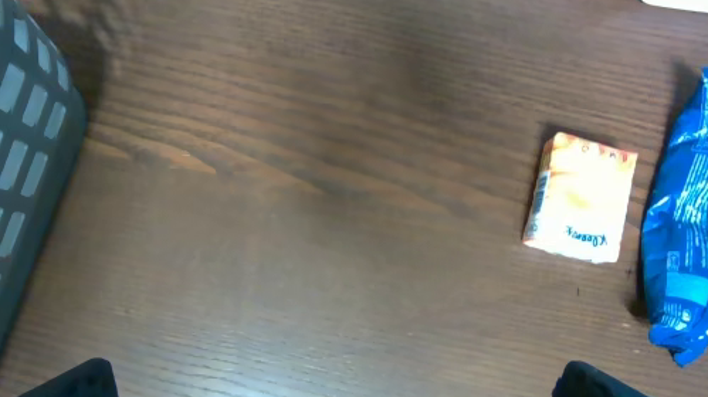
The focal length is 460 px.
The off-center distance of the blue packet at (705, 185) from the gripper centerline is 25cm to the right.
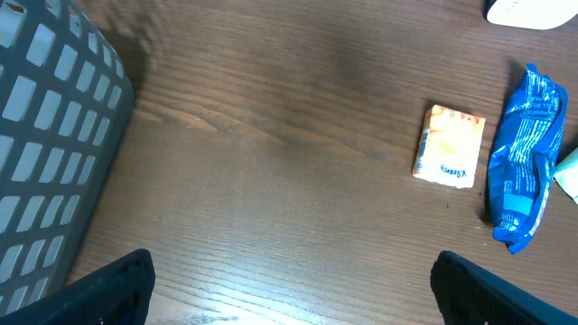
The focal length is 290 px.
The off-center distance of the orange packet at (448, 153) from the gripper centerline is 16cm to the right.
